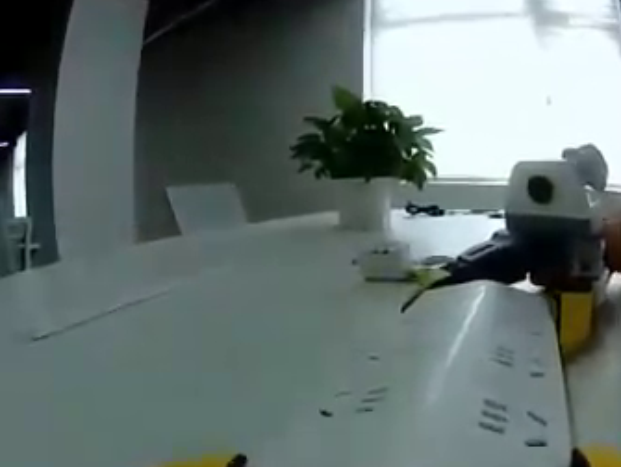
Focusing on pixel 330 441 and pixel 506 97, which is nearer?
pixel 330 441

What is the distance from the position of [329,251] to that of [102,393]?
48.5 centimetres

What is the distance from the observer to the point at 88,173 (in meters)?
2.332

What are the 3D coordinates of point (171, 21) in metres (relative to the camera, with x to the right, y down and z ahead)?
(-1.395, -1.975, 3.150)

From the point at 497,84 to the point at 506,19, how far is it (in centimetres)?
47.7

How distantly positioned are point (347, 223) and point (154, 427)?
891mm

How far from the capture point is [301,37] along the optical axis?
8.731 ft

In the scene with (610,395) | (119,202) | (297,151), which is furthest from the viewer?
(119,202)

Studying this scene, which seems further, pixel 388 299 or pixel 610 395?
pixel 388 299

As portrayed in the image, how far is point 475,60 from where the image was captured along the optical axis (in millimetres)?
2188

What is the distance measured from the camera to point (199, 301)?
1.205ft

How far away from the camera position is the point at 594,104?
184.6 cm

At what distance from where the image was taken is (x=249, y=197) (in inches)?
117.30

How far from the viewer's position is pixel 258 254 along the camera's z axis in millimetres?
643

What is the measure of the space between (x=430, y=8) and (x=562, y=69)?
96.8cm

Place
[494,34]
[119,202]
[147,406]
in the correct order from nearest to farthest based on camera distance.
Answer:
1. [147,406]
2. [494,34]
3. [119,202]

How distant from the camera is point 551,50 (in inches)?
76.08

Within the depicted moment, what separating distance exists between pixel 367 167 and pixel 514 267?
0.680 metres

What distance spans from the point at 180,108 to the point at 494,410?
357.2cm

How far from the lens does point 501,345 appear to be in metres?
0.155

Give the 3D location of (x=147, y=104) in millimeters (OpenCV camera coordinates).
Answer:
(-1627, -1251, 3457)

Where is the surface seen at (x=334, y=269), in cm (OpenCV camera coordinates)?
(2.9, 4.4, 47.4)

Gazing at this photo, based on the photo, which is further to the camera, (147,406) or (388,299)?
(388,299)
